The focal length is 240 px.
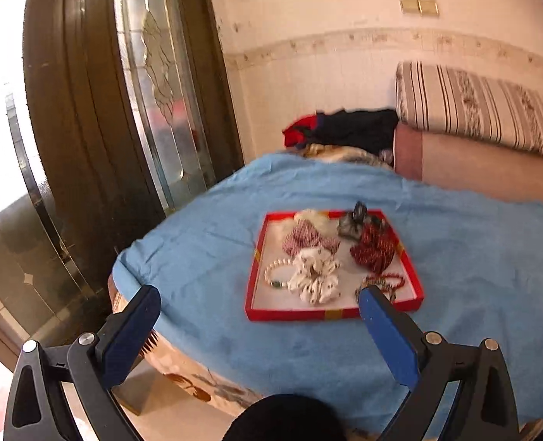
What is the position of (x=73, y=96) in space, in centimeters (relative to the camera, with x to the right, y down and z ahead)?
(-71.1, -45.2, 54.8)

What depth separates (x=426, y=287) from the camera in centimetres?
33.6

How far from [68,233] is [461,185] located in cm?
140.7

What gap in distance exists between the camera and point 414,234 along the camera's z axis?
460 millimetres

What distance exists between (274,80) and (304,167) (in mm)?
648

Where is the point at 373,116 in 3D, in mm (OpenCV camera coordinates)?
(427, -427, 856)

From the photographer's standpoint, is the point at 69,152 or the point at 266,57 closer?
the point at 69,152

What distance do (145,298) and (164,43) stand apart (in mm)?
1202

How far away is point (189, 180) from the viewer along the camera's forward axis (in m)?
1.125

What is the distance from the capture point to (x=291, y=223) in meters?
0.487

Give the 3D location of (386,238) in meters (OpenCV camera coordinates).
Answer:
(0.211, 0.034, 0.403)

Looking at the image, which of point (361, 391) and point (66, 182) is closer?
point (361, 391)

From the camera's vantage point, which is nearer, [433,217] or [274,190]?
[433,217]

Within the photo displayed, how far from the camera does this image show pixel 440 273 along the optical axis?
35.3 cm

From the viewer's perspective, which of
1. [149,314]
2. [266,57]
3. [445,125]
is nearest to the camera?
[149,314]

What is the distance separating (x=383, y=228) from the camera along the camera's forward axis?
0.446 metres

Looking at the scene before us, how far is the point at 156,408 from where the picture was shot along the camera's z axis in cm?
63.6

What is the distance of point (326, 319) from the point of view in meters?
0.316

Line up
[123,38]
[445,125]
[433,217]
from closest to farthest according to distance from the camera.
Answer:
[433,217], [445,125], [123,38]

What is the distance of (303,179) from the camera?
0.770m

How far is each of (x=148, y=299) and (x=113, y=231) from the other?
928 millimetres

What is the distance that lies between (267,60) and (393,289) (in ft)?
4.050

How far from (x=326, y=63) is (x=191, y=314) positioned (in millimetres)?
1144
